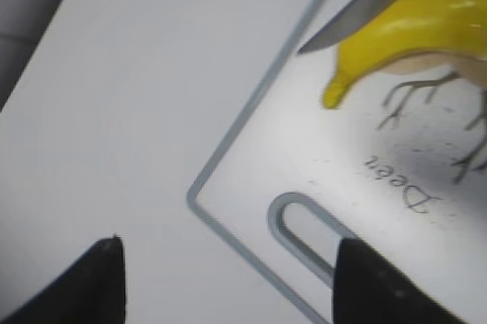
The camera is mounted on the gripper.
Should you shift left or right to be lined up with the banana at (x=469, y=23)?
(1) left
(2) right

2

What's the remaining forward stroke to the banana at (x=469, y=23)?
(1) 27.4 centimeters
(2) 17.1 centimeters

2

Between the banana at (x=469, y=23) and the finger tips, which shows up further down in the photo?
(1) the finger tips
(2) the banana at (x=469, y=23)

1

